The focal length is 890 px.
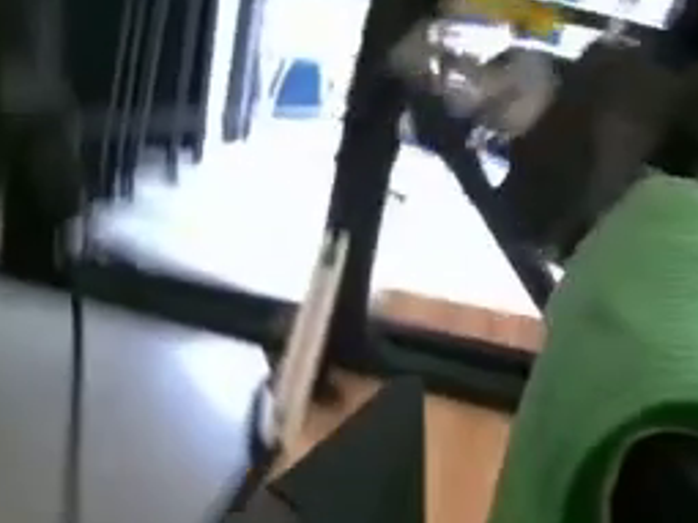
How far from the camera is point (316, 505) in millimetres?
73

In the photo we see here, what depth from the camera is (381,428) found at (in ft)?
0.30

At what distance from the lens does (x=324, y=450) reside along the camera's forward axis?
0.276 feet

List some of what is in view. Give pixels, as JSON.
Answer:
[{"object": "bandage", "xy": [658, 384]}]

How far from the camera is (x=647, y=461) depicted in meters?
0.09
